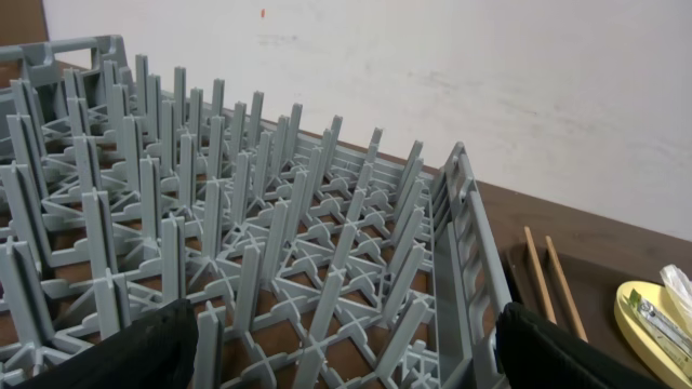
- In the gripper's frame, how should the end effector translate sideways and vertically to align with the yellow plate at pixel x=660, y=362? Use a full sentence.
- To center the yellow plate at pixel x=660, y=362 on the tool axis, the gripper moves 29.6cm to the right and 21.6cm down.
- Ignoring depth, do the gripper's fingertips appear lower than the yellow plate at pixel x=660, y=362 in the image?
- No.
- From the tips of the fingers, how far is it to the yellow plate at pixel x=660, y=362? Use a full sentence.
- The gap from the gripper tips to the yellow plate at pixel x=660, y=362 is around 39.9cm.
